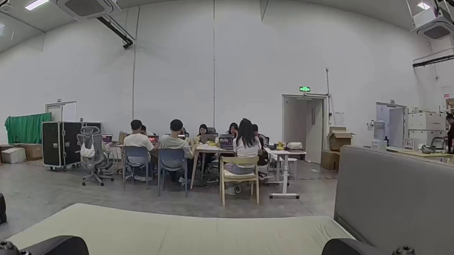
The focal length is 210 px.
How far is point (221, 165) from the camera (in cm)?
306.3
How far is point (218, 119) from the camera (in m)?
6.052
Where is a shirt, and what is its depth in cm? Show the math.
Location: (167, 142)
Endpoints: (159, 139), (191, 150)
Apparent span = √((191 - 159)² + (150 - 139)²) = 34 px
Actual span ≈ 53.2 cm
Depth = focal length × actual span / apparent span = 210 × 53.2 / 34 = 328.6 cm
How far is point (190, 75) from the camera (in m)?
6.050
